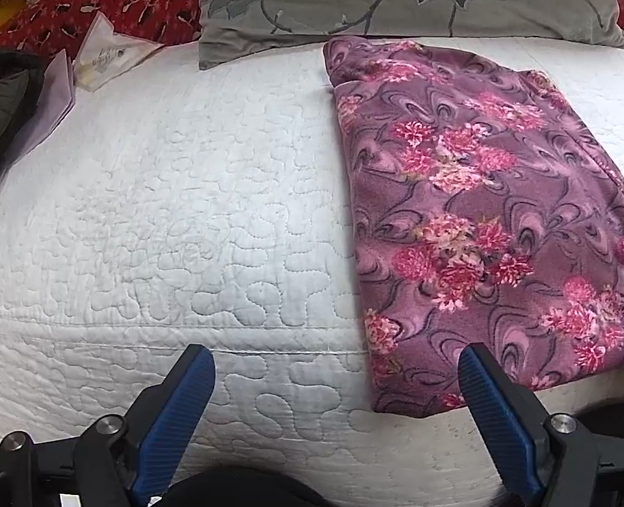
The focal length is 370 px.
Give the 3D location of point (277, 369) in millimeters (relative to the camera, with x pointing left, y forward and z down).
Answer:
(21, 207, 67)

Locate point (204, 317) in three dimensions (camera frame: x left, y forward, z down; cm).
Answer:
(6.9, 22.7, 4.1)

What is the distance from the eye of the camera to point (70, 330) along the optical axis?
0.237m

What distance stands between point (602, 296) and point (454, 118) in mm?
162

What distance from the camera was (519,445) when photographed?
0.205 feet

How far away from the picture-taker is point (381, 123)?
0.243 m

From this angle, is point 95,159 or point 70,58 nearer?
point 95,159

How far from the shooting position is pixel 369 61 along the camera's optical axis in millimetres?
297

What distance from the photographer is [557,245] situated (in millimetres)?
185

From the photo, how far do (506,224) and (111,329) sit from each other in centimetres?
27.1

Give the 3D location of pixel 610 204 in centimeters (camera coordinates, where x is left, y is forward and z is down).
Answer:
(-21.0, 19.7, -3.5)

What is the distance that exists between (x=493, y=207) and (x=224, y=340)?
0.596 feet

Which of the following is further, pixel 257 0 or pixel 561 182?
pixel 257 0

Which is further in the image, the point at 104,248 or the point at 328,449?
the point at 104,248

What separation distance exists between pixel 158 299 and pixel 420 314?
172 millimetres

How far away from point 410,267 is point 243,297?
0.345 ft

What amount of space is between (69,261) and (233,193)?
0.164m

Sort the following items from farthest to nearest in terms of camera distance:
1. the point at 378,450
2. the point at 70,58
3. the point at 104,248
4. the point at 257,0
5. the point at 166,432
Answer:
the point at 70,58 → the point at 257,0 → the point at 104,248 → the point at 378,450 → the point at 166,432

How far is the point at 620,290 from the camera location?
0.176m

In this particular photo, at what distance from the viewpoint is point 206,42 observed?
0.439 m

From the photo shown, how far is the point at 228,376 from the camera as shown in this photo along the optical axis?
20.9 centimetres

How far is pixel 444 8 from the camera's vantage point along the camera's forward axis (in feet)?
1.240

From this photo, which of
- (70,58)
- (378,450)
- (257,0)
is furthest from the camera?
(70,58)
